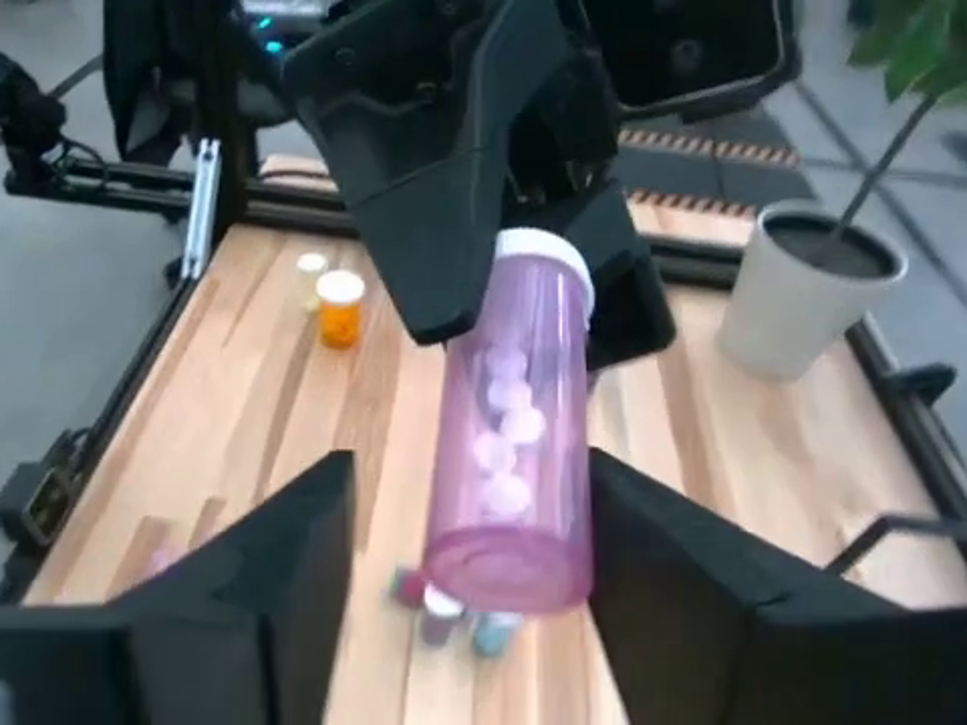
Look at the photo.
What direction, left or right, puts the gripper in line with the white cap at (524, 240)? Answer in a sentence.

The white cap at (524, 240) lies to the gripper's right.

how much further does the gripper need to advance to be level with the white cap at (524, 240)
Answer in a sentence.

To be level with the white cap at (524, 240), the gripper must still advance 2.7cm.

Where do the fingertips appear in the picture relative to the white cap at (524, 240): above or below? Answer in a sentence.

In the picture, the fingertips are below the white cap at (524, 240).

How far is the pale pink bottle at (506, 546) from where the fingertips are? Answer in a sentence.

The pale pink bottle at (506, 546) sits 2.3cm from the gripper's fingertips.

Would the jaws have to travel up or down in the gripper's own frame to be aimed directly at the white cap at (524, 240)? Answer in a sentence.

In the gripper's frame, the vertical direction toward the white cap at (524, 240) is up.

